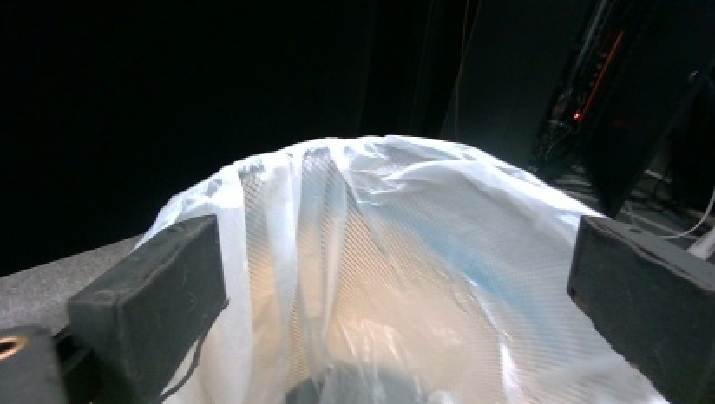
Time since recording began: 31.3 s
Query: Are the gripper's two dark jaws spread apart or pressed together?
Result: The two jaws are spread apart.
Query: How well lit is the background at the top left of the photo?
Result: It is very dark, almost completely black.
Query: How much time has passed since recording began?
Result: 31.3 s have passed since recording began.
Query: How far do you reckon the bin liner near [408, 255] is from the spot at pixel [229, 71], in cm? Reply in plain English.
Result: Roughly 86.0 centimetres in a straight line.
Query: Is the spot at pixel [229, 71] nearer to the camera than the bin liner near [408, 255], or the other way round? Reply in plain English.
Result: The bin liner near [408, 255].
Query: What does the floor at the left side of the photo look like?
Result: It is a plain grey, slightly speckled surface.
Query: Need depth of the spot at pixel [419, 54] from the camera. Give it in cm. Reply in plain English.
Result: Estimated at 141.3 centimetres.
